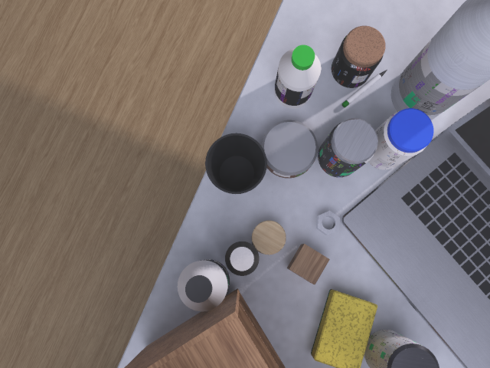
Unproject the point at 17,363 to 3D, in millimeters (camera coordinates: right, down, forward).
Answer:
(-649, 512, 1395)

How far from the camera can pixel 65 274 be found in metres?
1.431

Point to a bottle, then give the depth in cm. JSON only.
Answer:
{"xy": [204, 284], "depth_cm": 55.3}

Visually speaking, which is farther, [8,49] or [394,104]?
[8,49]

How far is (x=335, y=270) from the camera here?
2.425 feet

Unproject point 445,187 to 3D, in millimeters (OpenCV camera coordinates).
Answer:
(306, 5, 745)

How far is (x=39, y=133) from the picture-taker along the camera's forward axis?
4.883 ft

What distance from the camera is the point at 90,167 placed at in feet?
4.839

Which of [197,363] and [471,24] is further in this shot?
[471,24]

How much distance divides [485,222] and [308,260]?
0.280m

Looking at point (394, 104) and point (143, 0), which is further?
point (143, 0)

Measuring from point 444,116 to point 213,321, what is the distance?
516mm

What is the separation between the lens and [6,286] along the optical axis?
1.425 metres

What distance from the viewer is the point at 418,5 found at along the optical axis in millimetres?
799

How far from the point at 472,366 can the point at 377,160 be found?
12.91 inches

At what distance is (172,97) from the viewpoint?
1507 mm

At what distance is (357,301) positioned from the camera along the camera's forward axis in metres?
0.696

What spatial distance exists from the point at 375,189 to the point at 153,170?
872 millimetres
